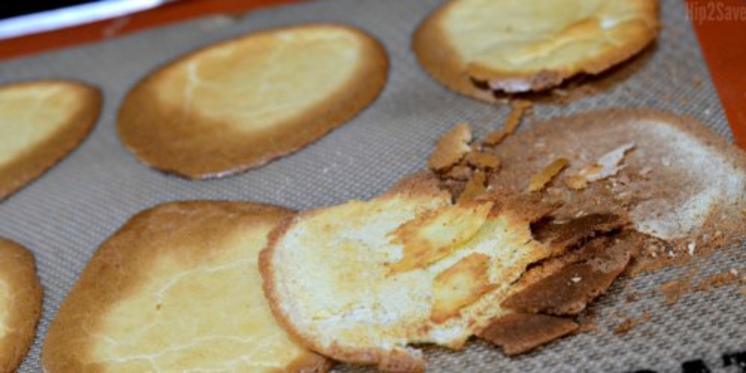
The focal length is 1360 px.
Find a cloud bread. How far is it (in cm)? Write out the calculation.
Position in the image: (252, 99)
Edges: (121, 138), (387, 57)
Apparent span = √((387 - 121)² + (138 - 57)²) = 278 px
Real span ≈ 10.1 cm
Distance = focal length × real span / apparent span = 1360 × 10.1 / 278 = 49.4 cm
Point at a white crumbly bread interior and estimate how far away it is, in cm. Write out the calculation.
Position in the image: (396, 273)
Edges: (273, 288), (548, 252)
Apparent span = √((548 - 273)² + (288 - 252)²) = 277 px
Real span ≈ 8.1 cm
Distance = focal length × real span / apparent span = 1360 × 8.1 / 277 = 39.8 cm
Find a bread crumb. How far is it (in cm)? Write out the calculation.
Position in the image: (606, 164)
Edges: (585, 178), (634, 145)
Apparent span = √((634 - 585)² + (178 - 145)²) = 59 px
Real span ≈ 1.9 cm
Distance = focal length × real span / apparent span = 1360 × 1.9 / 59 = 43.8 cm
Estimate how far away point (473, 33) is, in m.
0.496
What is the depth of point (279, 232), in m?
0.425
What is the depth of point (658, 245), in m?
0.402
